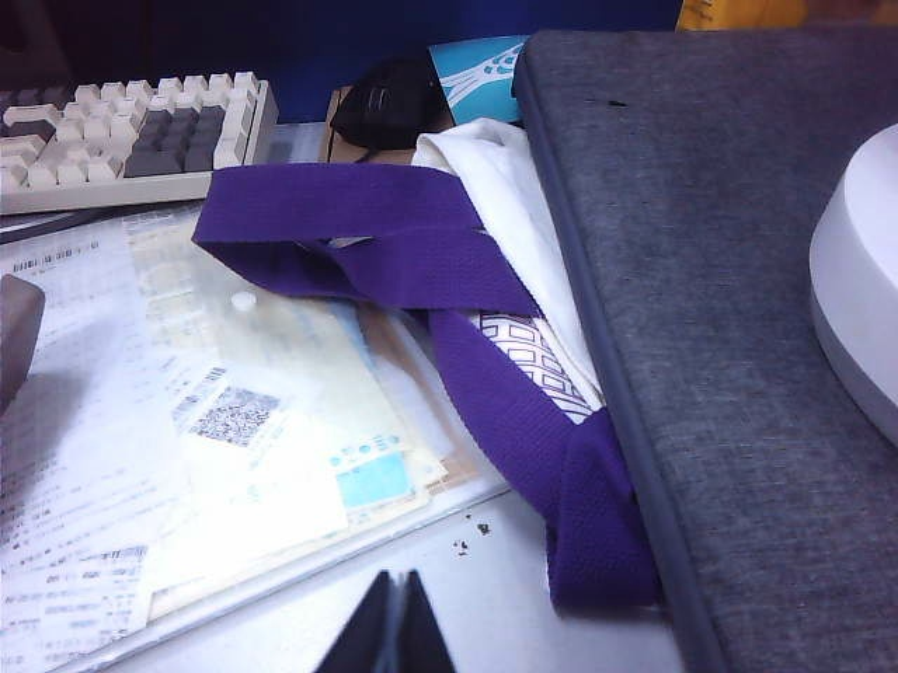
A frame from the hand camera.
(1) With left and right reversed by mistake, which of the grey laptop sleeve at (x=731, y=281) or the purple strap at (x=421, y=281) would be picked as 'the one on the right'?
Solution: the purple strap
(2) If the image were flipped only top to bottom, which side of the purple strap at (x=421, y=281) would the grey laptop sleeve at (x=731, y=281) be on, right or left?
Solution: right
